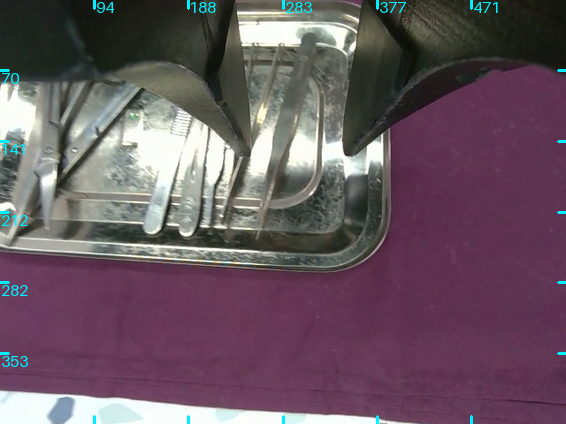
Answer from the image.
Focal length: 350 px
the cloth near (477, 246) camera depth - 181 millimetres.
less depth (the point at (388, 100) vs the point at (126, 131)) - The point at (388, 100).
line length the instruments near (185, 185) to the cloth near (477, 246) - 163 millimetres.
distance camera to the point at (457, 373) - 168 millimetres.
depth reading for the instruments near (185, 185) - 197 millimetres.
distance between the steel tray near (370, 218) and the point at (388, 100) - 105 millimetres.
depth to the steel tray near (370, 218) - 184 millimetres.
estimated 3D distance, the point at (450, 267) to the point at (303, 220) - 81 millimetres.
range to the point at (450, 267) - 179 millimetres.
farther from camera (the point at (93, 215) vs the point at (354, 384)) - The point at (93, 215).
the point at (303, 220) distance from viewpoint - 190 millimetres.
